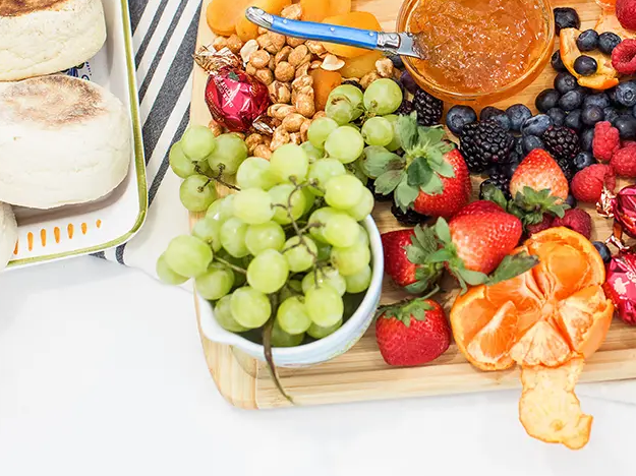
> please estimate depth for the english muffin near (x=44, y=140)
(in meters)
Around 0.711 m
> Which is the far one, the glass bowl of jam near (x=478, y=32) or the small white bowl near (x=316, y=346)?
The glass bowl of jam
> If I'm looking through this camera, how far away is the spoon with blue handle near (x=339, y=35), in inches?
Around 28.8 in
